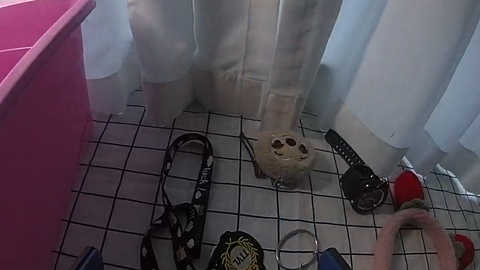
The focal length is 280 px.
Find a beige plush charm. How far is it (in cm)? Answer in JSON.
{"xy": [284, 154], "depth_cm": 31.4}
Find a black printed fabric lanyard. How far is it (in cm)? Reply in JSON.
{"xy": [237, 260], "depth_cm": 26.8}
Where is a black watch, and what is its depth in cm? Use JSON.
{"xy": [362, 187], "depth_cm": 29.6}
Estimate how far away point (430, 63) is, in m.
0.210
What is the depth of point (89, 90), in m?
0.343
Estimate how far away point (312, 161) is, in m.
0.318
